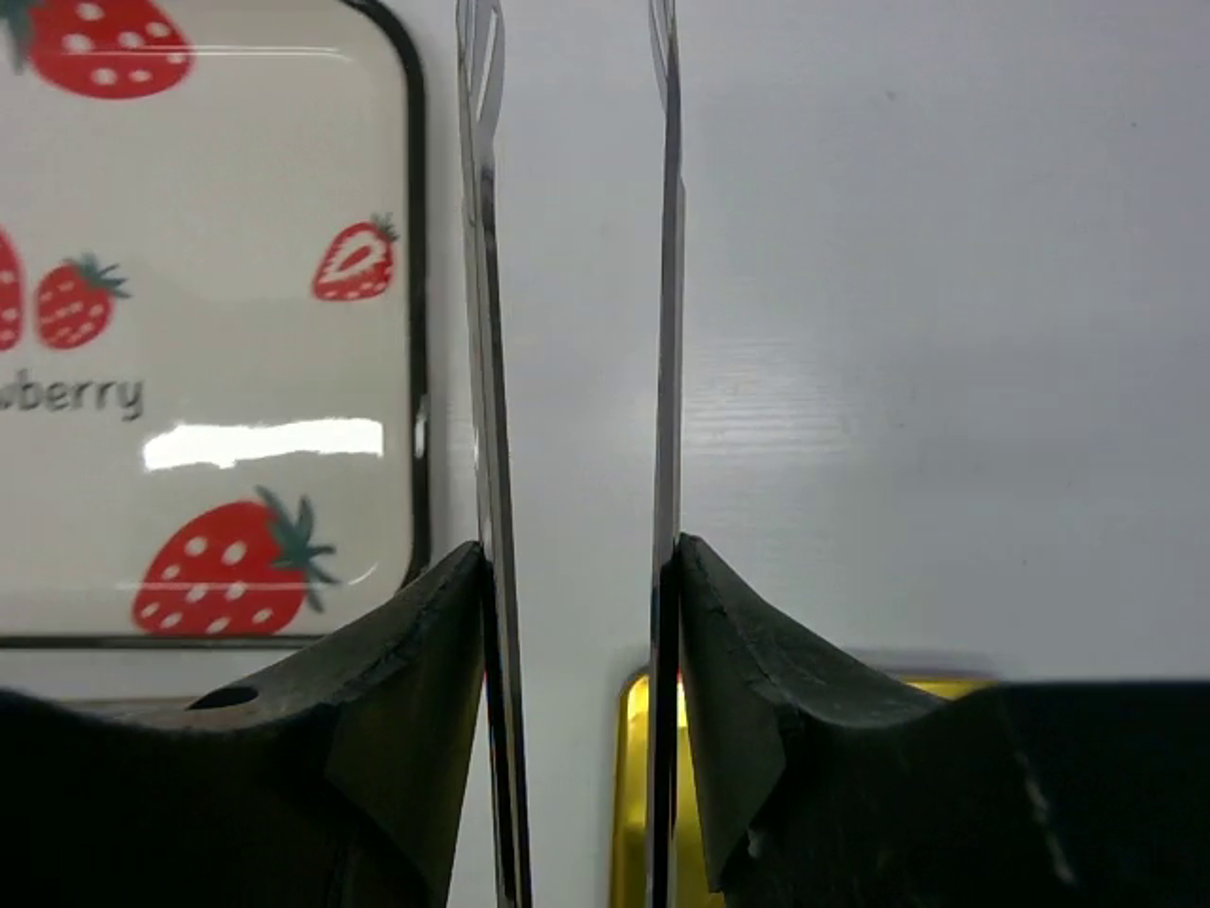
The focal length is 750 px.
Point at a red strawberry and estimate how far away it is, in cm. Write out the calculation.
Pixel: (237, 572)
Endpoints: (135, 620), (311, 540)
Apparent size = √((311 − 135)² + (620 − 540)²) = 193 px
Real size ≈ 8.1 cm
Depth = focal length × real size ÷ apparent size = 750 × 8.1 ÷ 193 = 31.5 cm
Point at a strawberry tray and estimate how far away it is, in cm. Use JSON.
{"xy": [216, 468], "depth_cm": 31.2}
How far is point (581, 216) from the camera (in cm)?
31.0
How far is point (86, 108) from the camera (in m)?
0.305
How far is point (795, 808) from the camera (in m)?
0.052
